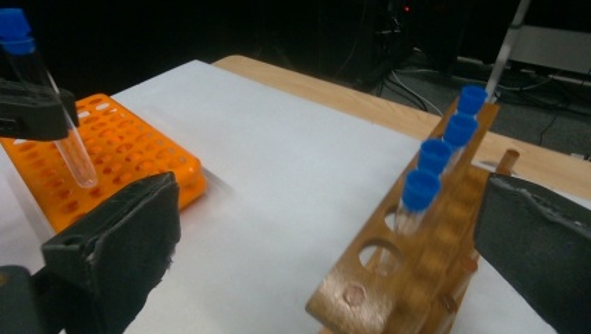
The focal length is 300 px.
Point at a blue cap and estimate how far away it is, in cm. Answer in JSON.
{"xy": [421, 184], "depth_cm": 14.9}
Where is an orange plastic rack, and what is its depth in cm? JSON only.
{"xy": [131, 152], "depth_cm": 30.7}
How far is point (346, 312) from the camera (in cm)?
14.0
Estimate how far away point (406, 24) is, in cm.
179.0
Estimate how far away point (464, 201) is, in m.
0.275
